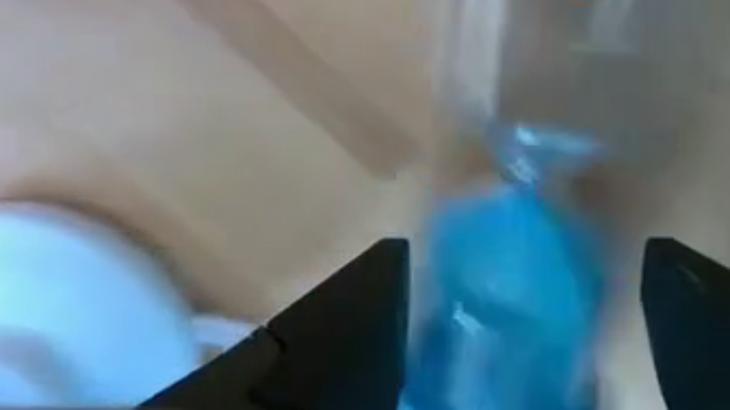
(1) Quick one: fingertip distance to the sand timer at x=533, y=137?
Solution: approx. 1.0 in
